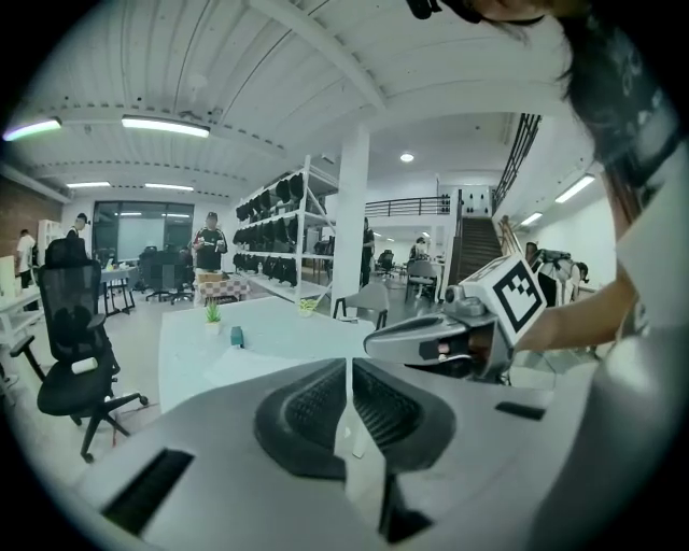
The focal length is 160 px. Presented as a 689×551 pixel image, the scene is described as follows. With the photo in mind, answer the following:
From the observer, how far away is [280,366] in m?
0.376

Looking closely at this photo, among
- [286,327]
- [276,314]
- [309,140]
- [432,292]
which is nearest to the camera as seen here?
[286,327]

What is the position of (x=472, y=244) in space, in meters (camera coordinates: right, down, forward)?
(4.253, -1.027, 4.602)

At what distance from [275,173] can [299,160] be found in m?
1.243

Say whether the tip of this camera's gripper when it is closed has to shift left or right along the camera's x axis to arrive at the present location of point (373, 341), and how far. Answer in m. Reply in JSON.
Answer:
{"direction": "right", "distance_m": 0.023}

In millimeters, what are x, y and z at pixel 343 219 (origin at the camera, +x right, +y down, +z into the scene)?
(-20, -630, 1750)

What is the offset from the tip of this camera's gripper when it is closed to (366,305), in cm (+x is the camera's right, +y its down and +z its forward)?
(19.6, 24.0, 144.9)

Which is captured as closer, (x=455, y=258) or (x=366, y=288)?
(x=366, y=288)

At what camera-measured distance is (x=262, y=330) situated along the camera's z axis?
1.781ft

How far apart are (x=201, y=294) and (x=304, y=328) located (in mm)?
1836

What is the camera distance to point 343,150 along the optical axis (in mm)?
1673

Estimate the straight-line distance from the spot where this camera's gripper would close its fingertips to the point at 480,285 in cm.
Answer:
13.1

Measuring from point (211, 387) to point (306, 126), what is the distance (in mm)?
2946

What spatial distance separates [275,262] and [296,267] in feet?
1.364

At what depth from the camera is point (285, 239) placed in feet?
5.471

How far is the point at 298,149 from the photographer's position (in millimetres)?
2345

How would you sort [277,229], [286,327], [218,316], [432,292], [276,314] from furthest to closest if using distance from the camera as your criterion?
[432,292]
[277,229]
[276,314]
[286,327]
[218,316]

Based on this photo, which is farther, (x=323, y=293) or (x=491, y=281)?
(x=323, y=293)

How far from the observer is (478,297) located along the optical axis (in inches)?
5.48

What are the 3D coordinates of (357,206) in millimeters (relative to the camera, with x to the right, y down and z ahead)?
(138, -782, 1740)

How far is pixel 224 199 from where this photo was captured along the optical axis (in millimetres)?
4215

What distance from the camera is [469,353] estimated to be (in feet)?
0.437

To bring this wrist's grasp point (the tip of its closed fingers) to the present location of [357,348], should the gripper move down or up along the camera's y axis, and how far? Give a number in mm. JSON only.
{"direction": "down", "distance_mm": 189}

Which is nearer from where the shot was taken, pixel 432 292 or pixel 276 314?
pixel 276 314

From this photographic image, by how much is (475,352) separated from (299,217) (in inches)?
62.66

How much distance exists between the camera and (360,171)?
5.483 ft

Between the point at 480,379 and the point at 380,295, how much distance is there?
1430 millimetres
